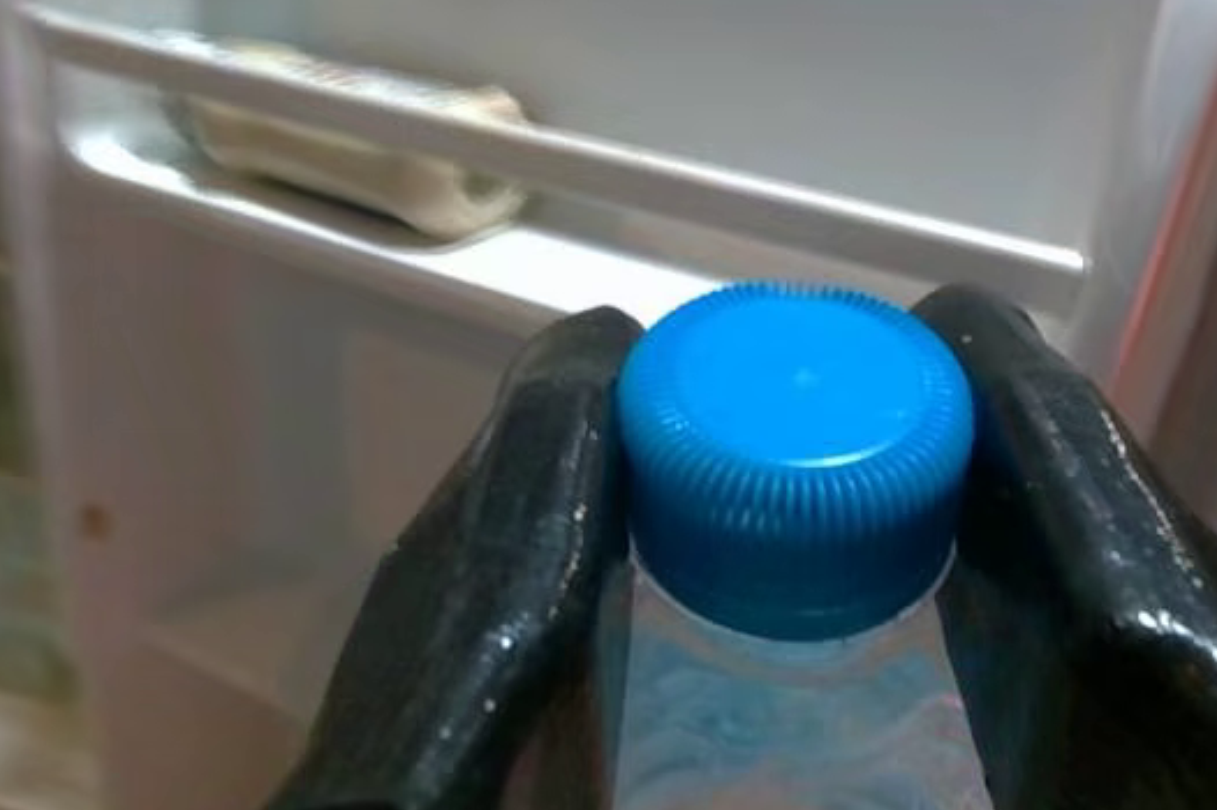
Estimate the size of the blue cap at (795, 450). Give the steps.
Actual size ≈ 2.9 cm
Endpoints: (795, 288), (795, 639)
Size in pixels = 639 - 288 = 351 px
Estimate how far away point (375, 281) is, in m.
0.293
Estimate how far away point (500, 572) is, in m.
0.062
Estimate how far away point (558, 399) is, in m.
0.075
